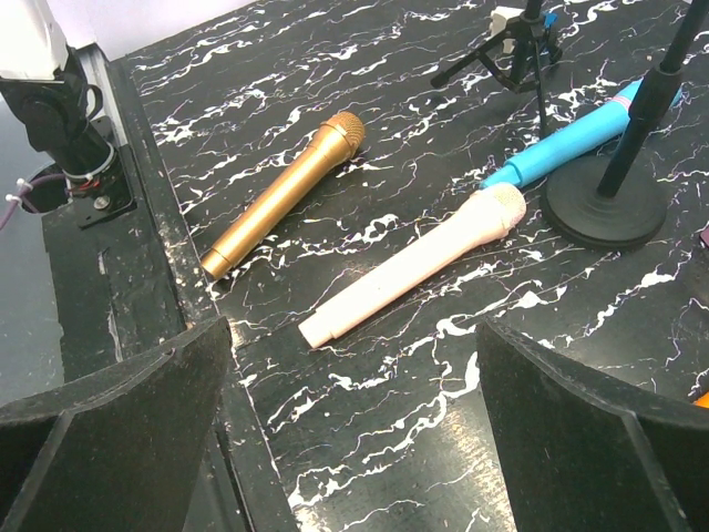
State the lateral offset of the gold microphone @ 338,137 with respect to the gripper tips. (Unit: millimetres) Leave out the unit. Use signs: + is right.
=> -17
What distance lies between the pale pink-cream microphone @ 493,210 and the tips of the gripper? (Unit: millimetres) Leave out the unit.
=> 277
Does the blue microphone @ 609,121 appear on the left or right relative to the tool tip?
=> right
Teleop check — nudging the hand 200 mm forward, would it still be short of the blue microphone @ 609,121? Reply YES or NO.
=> YES
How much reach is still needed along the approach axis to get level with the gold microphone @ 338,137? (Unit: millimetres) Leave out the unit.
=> 332
